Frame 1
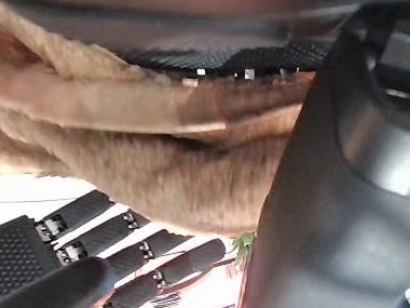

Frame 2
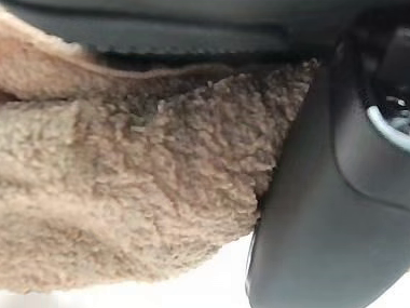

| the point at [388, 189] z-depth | 5.1 cm |
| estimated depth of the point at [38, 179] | 8.5 cm |
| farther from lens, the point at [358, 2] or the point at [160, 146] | The point at [160, 146] |
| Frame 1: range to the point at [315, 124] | 6.1 cm |
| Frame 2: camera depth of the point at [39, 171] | 8.4 cm |
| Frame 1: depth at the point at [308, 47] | 6.8 cm |
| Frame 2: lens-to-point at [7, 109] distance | 9.1 cm |
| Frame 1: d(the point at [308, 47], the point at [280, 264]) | 4.9 cm |
